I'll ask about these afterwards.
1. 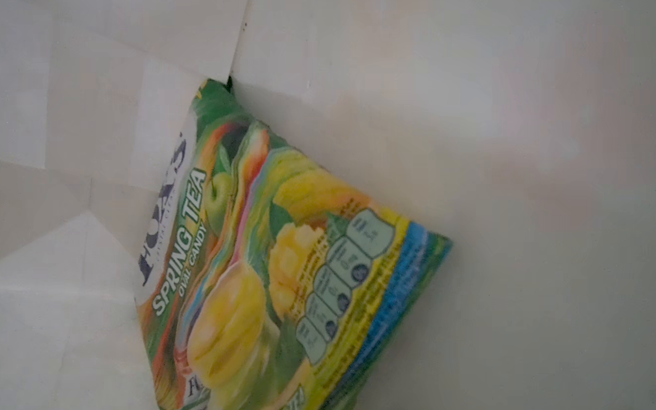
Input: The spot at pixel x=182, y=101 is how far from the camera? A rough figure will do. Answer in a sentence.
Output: The spot at pixel x=182, y=101 sits 166 mm from the camera.
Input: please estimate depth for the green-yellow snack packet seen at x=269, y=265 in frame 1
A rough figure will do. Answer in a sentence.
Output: The picture puts the green-yellow snack packet seen at x=269, y=265 in frame 1 at a depth of 100 mm.
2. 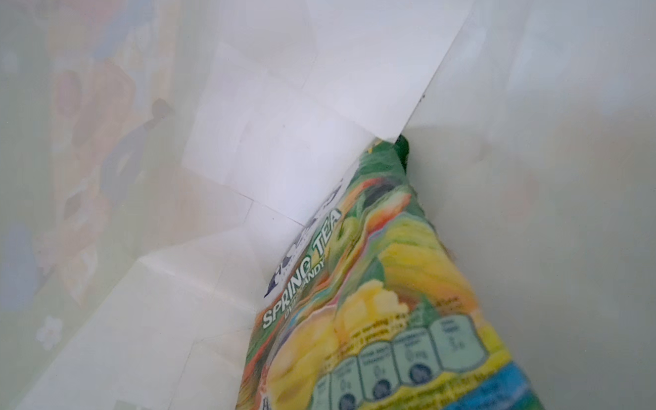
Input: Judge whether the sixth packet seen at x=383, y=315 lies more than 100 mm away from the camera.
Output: No
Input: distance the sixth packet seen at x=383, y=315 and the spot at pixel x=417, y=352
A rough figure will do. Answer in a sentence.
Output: As the crow flies, the sixth packet seen at x=383, y=315 to the spot at pixel x=417, y=352 is 14 mm.
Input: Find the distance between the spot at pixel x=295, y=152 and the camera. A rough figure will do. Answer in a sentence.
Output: From the viewpoint of this photo, the spot at pixel x=295, y=152 is 201 mm away.
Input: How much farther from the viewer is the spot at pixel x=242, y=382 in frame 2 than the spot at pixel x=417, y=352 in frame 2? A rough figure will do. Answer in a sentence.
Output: How much farther the spot at pixel x=242, y=382 in frame 2 is than the spot at pixel x=417, y=352 in frame 2 from the camera: 86 mm.
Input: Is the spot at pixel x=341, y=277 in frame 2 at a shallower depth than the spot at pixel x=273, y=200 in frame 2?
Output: Yes
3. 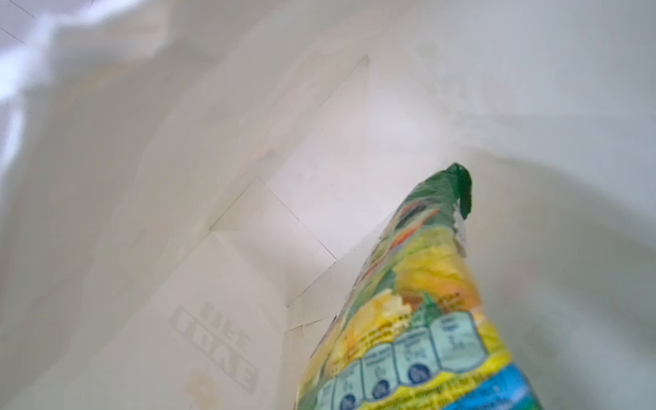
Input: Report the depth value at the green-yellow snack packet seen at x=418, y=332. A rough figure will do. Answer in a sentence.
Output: From where the picture was taken, the green-yellow snack packet seen at x=418, y=332 is about 71 mm away.
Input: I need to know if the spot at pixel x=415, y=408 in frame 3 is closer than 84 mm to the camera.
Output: Yes
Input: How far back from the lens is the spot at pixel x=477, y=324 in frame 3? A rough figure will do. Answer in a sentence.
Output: The distance from the camera to the spot at pixel x=477, y=324 in frame 3 is 68 mm.
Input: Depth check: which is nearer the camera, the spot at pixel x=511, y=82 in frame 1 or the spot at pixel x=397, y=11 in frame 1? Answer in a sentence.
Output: Between the spot at pixel x=511, y=82 in frame 1 and the spot at pixel x=397, y=11 in frame 1, the lens is nearest to the spot at pixel x=511, y=82 in frame 1.
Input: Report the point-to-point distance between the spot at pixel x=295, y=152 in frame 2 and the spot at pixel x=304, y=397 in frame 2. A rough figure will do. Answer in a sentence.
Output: A string stretched from the spot at pixel x=295, y=152 in frame 2 to the spot at pixel x=304, y=397 in frame 2 would measure 134 mm.
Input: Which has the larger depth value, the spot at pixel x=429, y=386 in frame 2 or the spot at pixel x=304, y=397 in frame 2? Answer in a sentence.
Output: Comparing the spot at pixel x=429, y=386 in frame 2 with the spot at pixel x=304, y=397 in frame 2, the object at greater depth is the spot at pixel x=304, y=397 in frame 2.
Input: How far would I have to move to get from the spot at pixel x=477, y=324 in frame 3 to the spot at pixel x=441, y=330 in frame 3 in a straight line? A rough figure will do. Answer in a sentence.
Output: The spot at pixel x=477, y=324 in frame 3 and the spot at pixel x=441, y=330 in frame 3 are 7 mm apart.
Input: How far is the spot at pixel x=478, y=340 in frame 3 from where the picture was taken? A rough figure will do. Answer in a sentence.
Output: The camera's distance to the spot at pixel x=478, y=340 in frame 3 comes out to 65 mm.
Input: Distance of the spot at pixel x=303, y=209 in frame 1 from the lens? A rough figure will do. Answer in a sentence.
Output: The distance from the camera to the spot at pixel x=303, y=209 in frame 1 is 97 mm.
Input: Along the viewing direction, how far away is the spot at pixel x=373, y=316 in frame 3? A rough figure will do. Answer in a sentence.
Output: The camera sees the spot at pixel x=373, y=316 in frame 3 at a depth of 81 mm.
